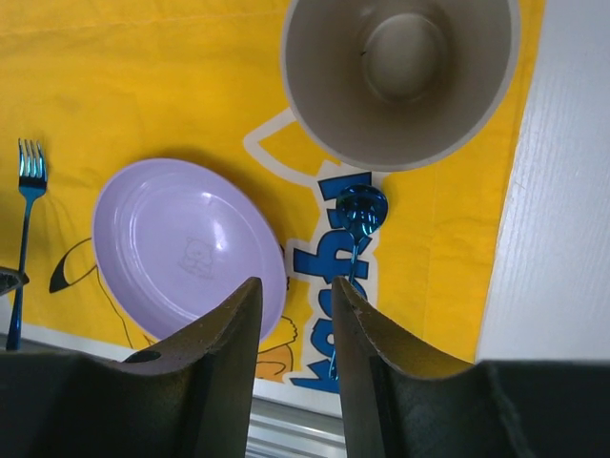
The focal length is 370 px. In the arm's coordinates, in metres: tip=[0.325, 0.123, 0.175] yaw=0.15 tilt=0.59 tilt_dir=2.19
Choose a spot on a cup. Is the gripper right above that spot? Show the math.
Cup: pixel (393, 81)
Going straight down, the gripper lands at: (350, 199)
Gap right in the picture ≈ 0.021 m
Gap up in the picture ≈ 0.080 m
Picture right, in the arm's axes = (cos(yaw), sin(yaw)) = (cos(0.15), sin(0.15)) = (0.989, 0.149)
Picture up, in the arm's axes = (-sin(yaw), cos(yaw)) = (-0.149, 0.989)
Move = gap right · picture right + gap up · picture up = 0.021 · (0.989, 0.149) + 0.080 · (-0.149, 0.989) = (0.009, 0.082) m
Goal = tip + move = (0.325, 0.123) + (0.009, 0.082) = (0.334, 0.205) m
Distance to move = √(0.009² + 0.082²) = 0.082 m
Lined up (within 0.02 m)? 0.082 ≥ 0.02, so no
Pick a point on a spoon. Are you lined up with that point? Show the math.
Spoon: pixel (360, 202)
Going straight down, the gripper lands at: (350, 199)
Gap right in the picture ≈ 0.007 m
Gap up in the picture ≈ -0.002 m
Picture right, in the arm's axes = (cos(yaw), sin(yaw)) = (cos(0.15), sin(0.15)) = (0.989, 0.149)
Picture up, in the arm's axes = (-sin(yaw), cos(yaw)) = (-0.149, 0.989)
Move = gap right · picture right + gap up · picture up = 0.007 · (0.989, 0.149) + (-0.002) · (-0.149, 0.989) = (0.007, -0.001) m
Goal = tip + move = (0.325, 0.123) + (0.007, -0.001) = (0.332, 0.122) m
Distance to move = √(0.007² + (-0.001)²) = 0.007 m
Lined up (within 0.02 m)? 0.007 < 0.02, so yes
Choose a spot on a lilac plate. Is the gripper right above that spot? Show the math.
Lilac plate: pixel (181, 238)
Going straight down, the gripper lands at: (350, 199)
Gap right in the picture ≈ -0.164 m
Gap up in the picture ≈ -0.060 m
Picture right, in the arm's axes = (cos(yaw), sin(yaw)) = (cos(0.15), sin(0.15)) = (0.989, 0.149)
Picture up, in the arm's axes = (-sin(yaw), cos(yaw)) = (-0.149, 0.989)
Move = gap right · picture right + gap up · picture up = -0.164 · (0.989, 0.149) + (-0.060) · (-0.149, 0.989) = (-0.153, -0.084) m
Goal = tip + move = (0.325, 0.123) + (-0.153, -0.084) = (0.172, 0.039) m
Distance to move = √((-0.153)² + (-0.084)²) = 0.175 m
Lined up (within 0.02 m)? 0.175 ≥ 0.02, so no
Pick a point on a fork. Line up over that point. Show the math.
Fork: pixel (32, 164)
Going straight down, the gripper lands at: (350, 199)
Gap right in the picture ≈ -0.325 m
Gap up in the picture ≈ 0.002 m
Picture right, in the arm's axes = (cos(yaw), sin(yaw)) = (cos(0.15), sin(0.15)) = (0.989, 0.149)
Picture up, in the arm's axes = (-sin(yaw), cos(yaw)) = (-0.149, 0.989)
Move = gap right · picture right + gap up · picture up = -0.325 · (0.989, 0.149) + 0.002 · (-0.149, 0.989) = (-0.322, -0.046) m
Goal = tip + move = (0.325, 0.123) + (-0.322, -0.046) = (0.003, 0.077) m
Distance to move = √((-0.322)² + (-0.046)²) = 0.325 m
Lined up already (within 0.02 m)? 0.325 ≥ 0.02, so no
